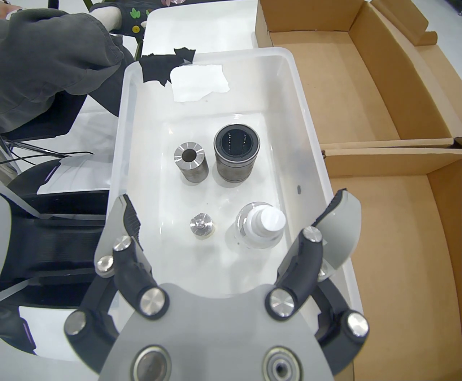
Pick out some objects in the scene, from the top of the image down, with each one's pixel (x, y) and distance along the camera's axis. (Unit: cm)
black chair: [59, 119]; 45.0 cm
metal cylinder with hole: [236, 147]; 22.5 cm
metal cylinder with hole: [190, 157]; 21.9 cm
small metal part: [201, 225]; 19.5 cm
small metal part: [312, 233]; 8.2 cm
white plastic bin: [185, 236]; 23.3 cm
small metal part: [105, 263]; 7.9 cm
small metal part: [153, 300]; 5.6 cm
small metal part: [281, 302]; 5.5 cm
small metal part: [75, 322]; 6.1 cm
small metal part: [358, 325]; 6.2 cm

